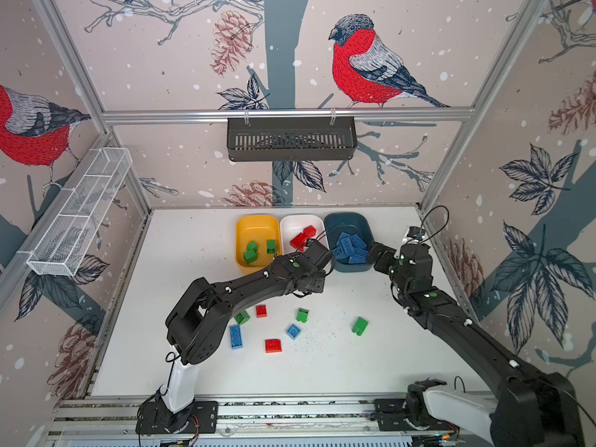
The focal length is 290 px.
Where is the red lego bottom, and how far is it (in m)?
(272, 345), 0.849 m
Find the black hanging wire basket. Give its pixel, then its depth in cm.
(330, 142), 107.8 cm
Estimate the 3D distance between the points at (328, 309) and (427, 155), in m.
0.679
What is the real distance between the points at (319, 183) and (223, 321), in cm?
85.5
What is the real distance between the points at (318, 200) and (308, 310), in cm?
51.5
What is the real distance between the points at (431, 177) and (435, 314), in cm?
77.2
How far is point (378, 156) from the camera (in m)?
1.103
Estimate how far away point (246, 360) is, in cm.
85.0
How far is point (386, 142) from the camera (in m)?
1.060
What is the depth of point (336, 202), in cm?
126.8
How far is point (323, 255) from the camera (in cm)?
70.2
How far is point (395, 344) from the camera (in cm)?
91.2
